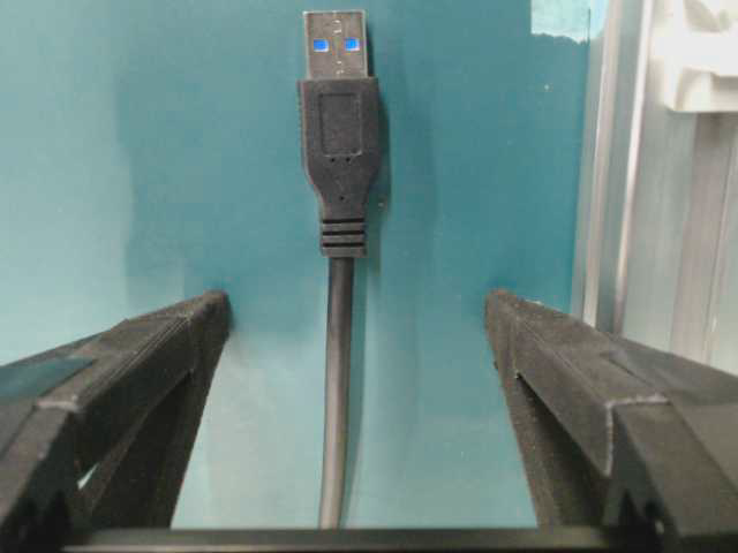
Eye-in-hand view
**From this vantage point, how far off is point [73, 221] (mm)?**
It's about 158 mm away.

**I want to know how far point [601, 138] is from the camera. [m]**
Close to 0.144 m.

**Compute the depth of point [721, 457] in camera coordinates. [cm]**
Maybe 7.9 cm.

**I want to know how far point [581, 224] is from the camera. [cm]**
Roughly 15.7 cm.

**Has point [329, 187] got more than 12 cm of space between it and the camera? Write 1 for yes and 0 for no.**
1

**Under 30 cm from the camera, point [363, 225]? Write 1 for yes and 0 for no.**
1

